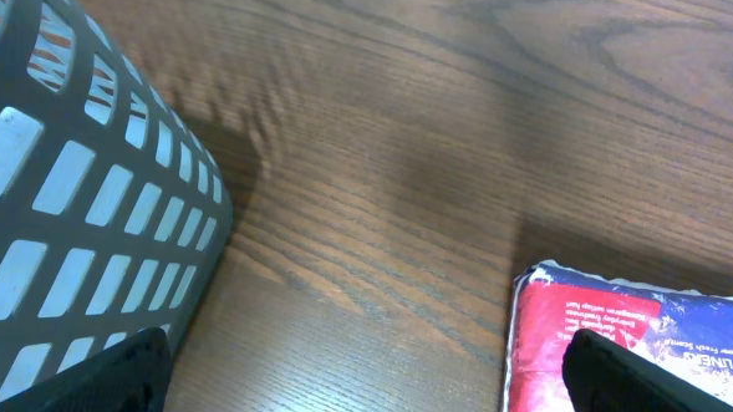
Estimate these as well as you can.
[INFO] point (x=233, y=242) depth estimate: 29.7 cm
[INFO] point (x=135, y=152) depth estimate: 16.2 cm
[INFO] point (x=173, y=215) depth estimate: 20.2 cm
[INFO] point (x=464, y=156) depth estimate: 29.5 cm
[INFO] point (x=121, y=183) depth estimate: 15.9 cm
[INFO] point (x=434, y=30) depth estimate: 32.5 cm
